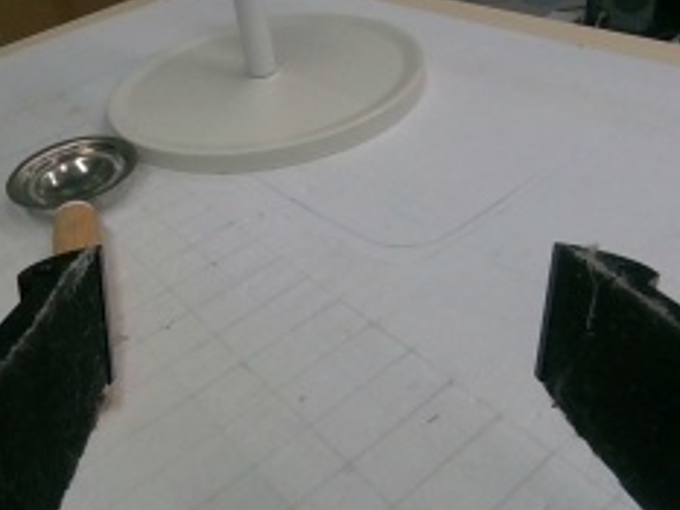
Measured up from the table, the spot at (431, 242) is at 0 in.
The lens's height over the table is 7 in.
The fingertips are 4 in off the table.
